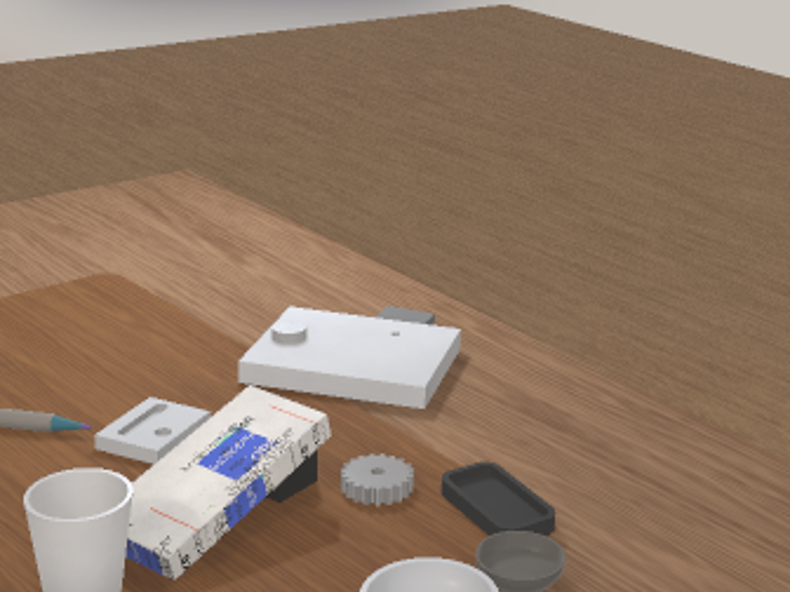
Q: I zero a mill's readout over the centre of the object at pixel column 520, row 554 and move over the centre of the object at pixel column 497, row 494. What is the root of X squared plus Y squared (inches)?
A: 3 inches
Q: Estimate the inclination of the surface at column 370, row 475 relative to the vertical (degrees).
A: 89°
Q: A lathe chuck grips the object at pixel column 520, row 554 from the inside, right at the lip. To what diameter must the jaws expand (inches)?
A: 2 inches
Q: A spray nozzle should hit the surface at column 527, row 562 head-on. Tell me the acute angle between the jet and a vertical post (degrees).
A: 1°
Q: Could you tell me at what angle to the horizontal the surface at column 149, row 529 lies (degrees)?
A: 15°
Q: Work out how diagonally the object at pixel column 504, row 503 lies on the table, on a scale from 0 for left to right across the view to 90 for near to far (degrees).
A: 60°
